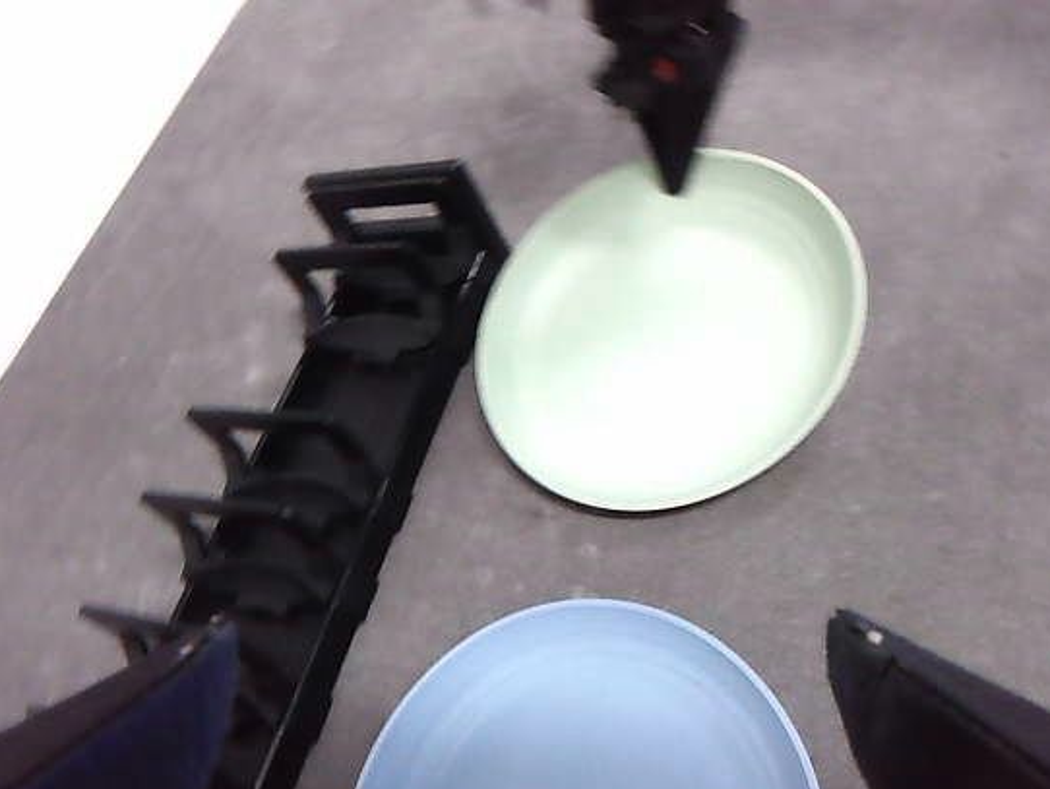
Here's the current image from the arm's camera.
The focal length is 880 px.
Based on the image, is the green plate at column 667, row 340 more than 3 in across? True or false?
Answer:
true
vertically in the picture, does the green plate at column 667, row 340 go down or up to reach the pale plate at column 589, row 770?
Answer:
down
